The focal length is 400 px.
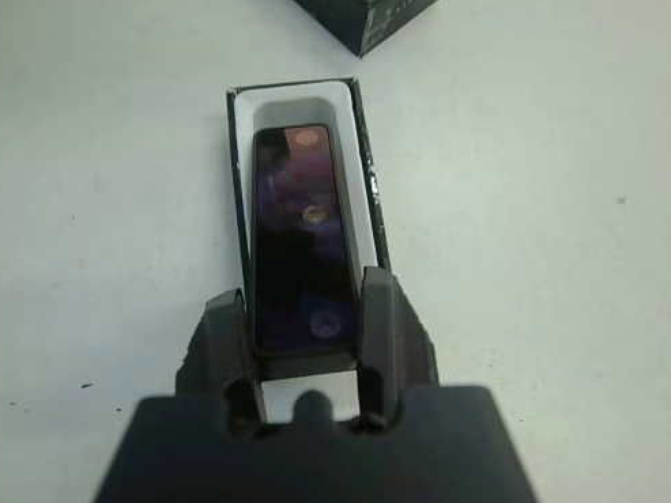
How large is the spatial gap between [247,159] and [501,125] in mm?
112

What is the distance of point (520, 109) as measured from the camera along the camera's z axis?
188mm

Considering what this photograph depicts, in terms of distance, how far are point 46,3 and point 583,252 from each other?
0.819 ft

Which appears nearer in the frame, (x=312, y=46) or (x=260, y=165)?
(x=260, y=165)

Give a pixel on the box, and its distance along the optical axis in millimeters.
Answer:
(296, 105), 153 millimeters

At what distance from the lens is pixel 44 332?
0.444 ft

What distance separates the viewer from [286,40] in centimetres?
18.7

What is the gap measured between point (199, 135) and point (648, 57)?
0.212 m

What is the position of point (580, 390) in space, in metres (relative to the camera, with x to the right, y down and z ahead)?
(0.092, 0.052, 0.148)

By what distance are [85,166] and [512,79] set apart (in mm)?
184

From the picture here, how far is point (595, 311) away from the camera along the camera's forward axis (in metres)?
0.159

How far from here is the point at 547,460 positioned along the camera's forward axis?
138 mm

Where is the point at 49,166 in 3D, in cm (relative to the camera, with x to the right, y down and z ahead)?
(-11.0, -3.3, 15.6)

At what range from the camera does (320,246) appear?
115mm

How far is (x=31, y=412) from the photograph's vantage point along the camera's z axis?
12.6 cm

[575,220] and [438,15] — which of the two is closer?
[575,220]

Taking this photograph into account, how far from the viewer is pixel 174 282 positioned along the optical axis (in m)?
0.146

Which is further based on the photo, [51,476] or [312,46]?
[312,46]
